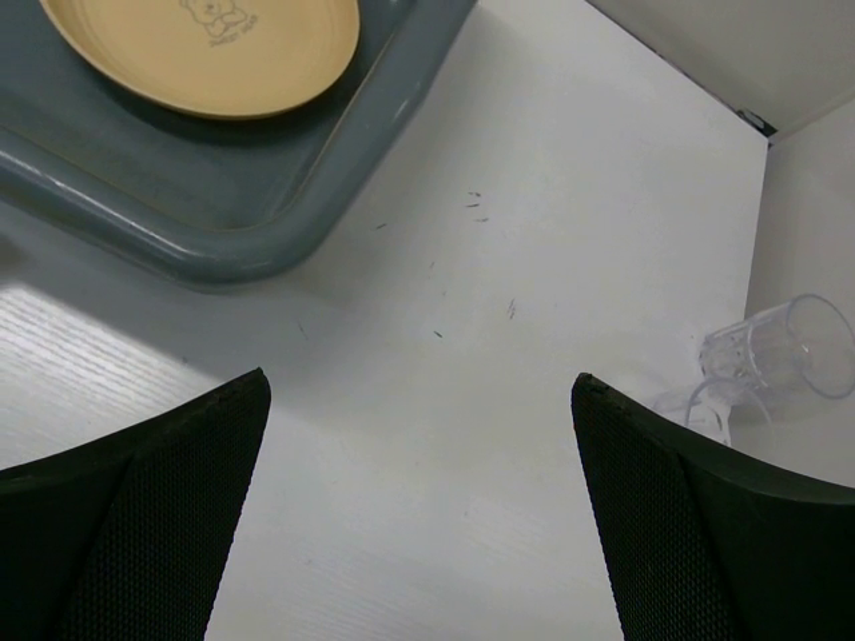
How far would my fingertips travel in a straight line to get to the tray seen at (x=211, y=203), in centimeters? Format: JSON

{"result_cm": 24.7}

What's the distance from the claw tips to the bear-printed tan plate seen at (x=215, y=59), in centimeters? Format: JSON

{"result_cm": 31.5}

